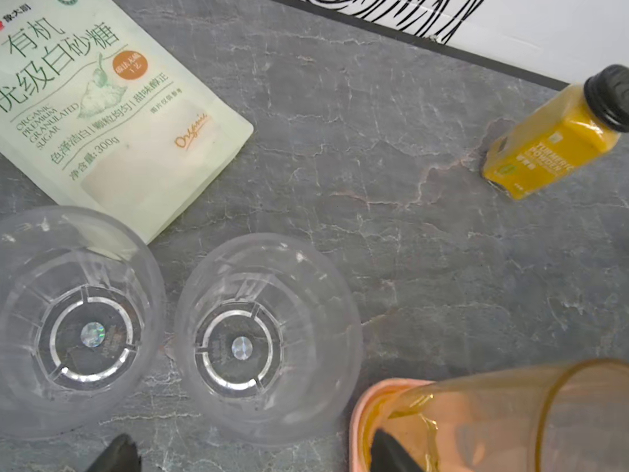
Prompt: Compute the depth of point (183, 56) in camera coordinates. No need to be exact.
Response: 12 inches

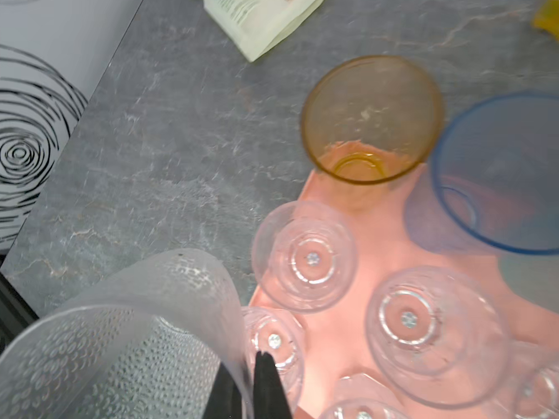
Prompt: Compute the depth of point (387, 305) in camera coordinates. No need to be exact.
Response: 11 inches

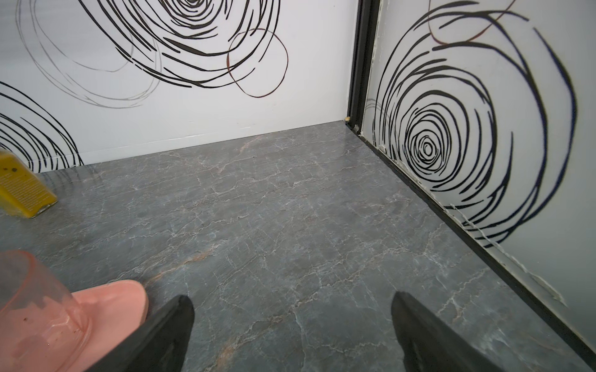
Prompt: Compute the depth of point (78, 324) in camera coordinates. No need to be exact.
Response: 7 inches

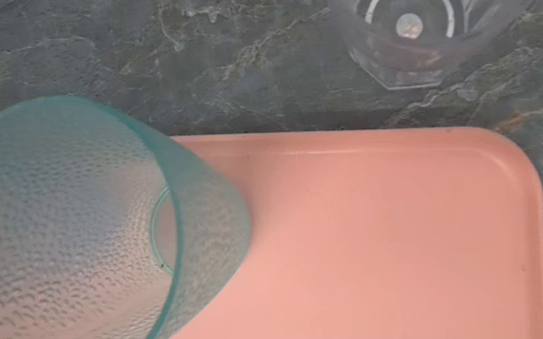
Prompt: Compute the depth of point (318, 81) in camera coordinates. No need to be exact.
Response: 9 inches

